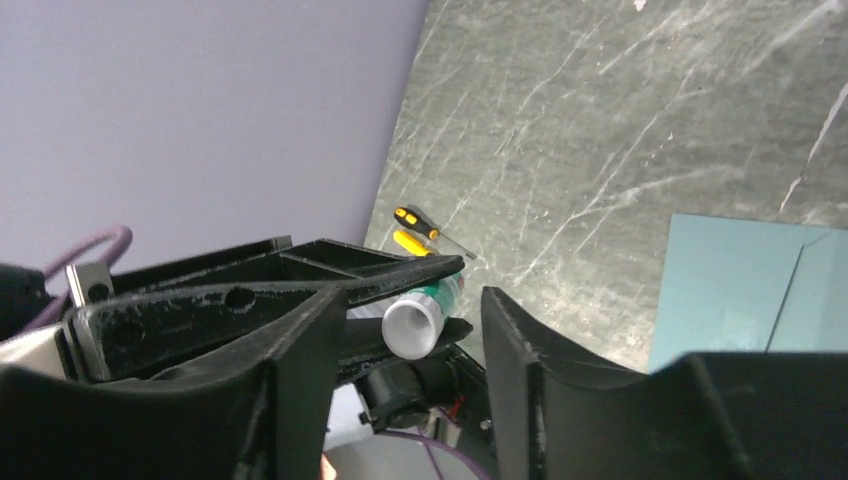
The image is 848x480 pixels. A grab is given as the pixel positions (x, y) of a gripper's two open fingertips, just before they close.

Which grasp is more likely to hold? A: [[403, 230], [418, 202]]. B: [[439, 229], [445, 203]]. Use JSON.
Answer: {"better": "A", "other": "misses"}

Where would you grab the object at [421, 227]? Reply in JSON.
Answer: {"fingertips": [[409, 240], [423, 200]]}

